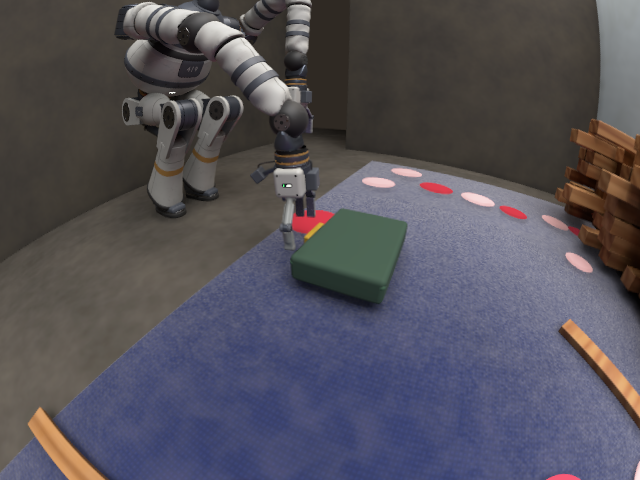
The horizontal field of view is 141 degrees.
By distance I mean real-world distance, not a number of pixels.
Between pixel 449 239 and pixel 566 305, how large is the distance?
1.262 ft

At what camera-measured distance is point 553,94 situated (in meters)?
1.03

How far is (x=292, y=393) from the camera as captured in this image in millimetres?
304

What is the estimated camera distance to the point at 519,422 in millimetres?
224

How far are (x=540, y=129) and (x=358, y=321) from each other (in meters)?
1.85

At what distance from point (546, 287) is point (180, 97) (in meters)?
1.27

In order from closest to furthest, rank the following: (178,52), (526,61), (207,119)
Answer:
(178,52), (207,119), (526,61)

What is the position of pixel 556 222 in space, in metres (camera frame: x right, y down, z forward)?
(1.075, -0.080, 0.833)

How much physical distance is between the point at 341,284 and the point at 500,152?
5.543ft

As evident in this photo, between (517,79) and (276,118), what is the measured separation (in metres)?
1.78

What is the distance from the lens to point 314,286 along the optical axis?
1.652 feet

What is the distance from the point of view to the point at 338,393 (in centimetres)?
30.5

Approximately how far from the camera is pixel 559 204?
113.6 centimetres

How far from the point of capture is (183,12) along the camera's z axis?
0.32 m

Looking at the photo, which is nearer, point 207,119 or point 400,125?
point 207,119

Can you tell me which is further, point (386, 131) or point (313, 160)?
point (386, 131)

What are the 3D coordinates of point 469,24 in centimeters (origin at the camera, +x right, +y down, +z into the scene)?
(98.8, -142.4, 108.9)

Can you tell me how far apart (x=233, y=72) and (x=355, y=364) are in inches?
19.81

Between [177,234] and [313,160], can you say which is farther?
[313,160]

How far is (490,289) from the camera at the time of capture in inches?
19.09

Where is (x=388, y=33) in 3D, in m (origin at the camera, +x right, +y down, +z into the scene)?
(0.475, -1.433, 1.360)

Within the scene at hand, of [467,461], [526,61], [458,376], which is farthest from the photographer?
[526,61]

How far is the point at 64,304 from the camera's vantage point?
1.291ft
